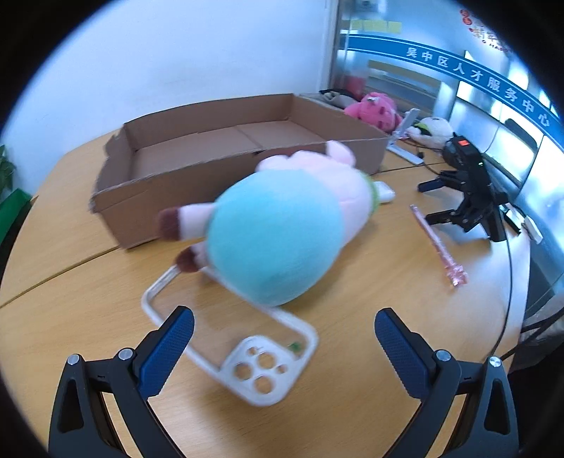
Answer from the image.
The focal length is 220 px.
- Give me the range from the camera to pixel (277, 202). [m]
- Estimated at 0.128 m.
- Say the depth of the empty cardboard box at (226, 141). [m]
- Approximately 0.405 m.
